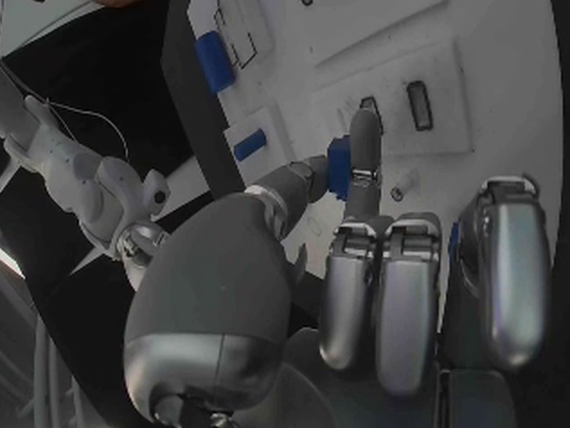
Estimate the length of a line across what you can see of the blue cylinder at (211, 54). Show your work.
Physical size ≈ 5.7 cm
Endpoints: (204, 35), (225, 87)
Apparent size = √((225 − 204)² + (87 − 35)²) = 56 px
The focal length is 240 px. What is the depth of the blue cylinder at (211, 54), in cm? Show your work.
Depth = focal length × physical size / apparent size = 240 × 5.7 / 56 = 24.4 cm
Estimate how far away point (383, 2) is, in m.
0.113
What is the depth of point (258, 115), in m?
0.257
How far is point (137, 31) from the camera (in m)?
1.131
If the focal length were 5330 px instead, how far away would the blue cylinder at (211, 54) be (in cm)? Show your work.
Depth = focal length × physical size / apparent size = 5330 × 5.7 / 56 = 542.5 cm
